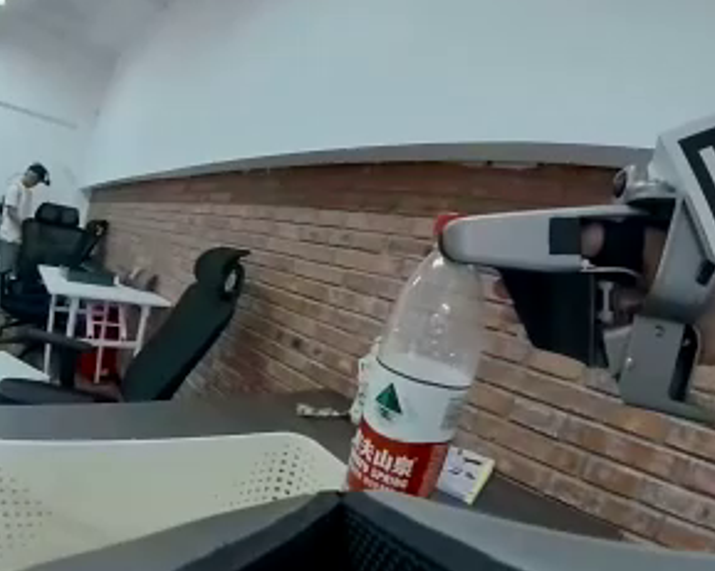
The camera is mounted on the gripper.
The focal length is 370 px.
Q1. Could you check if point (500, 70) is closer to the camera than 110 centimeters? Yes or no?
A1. yes

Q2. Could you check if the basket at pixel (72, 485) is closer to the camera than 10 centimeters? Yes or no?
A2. no

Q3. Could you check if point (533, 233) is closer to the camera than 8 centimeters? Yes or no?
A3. no

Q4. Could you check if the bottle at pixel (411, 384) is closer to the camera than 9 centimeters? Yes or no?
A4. no

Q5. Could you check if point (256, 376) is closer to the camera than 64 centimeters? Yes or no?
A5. no

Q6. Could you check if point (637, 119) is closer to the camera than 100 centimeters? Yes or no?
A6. yes

